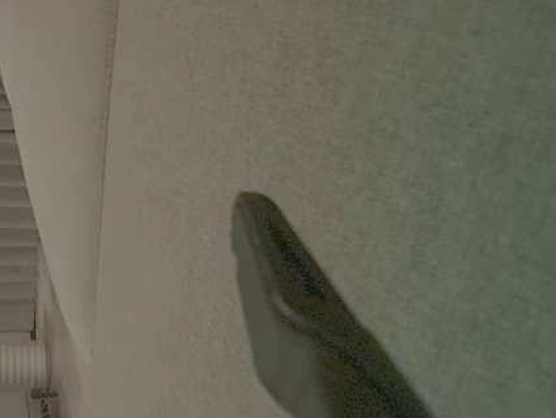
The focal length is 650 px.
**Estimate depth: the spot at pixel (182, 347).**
~273 millimeters

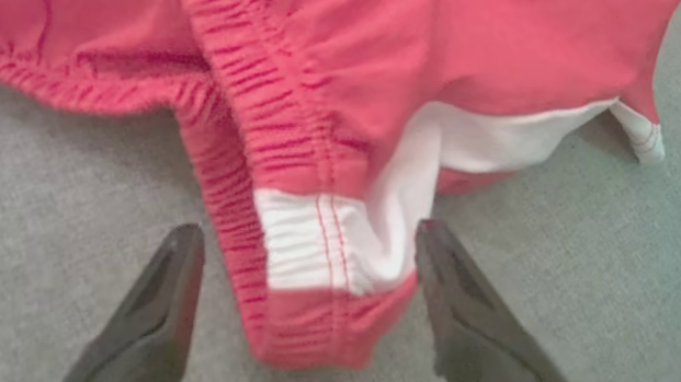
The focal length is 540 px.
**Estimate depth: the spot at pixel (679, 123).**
~284 millimeters

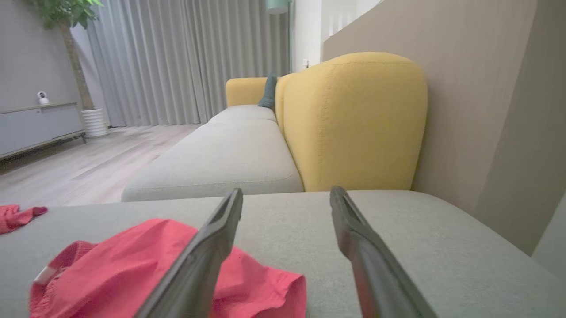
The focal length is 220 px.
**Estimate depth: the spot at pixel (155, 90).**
~3474 millimeters

